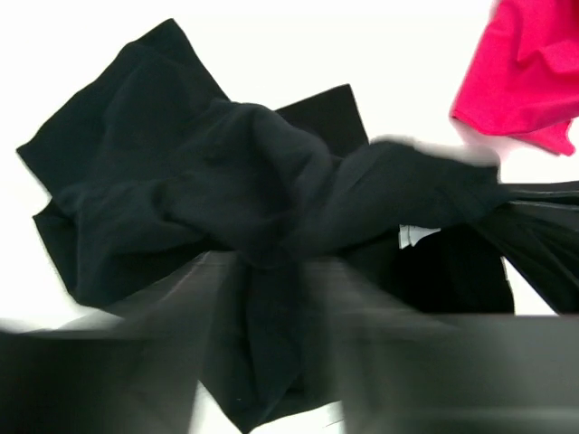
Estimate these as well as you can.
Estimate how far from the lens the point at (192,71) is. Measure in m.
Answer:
0.322
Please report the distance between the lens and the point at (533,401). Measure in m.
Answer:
0.030
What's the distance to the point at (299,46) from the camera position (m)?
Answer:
0.360
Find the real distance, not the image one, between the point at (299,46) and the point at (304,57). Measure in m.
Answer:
0.012
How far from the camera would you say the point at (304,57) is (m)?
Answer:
0.360
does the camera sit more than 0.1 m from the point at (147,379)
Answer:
No.
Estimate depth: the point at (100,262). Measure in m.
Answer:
0.267
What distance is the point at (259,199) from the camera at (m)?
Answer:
0.282
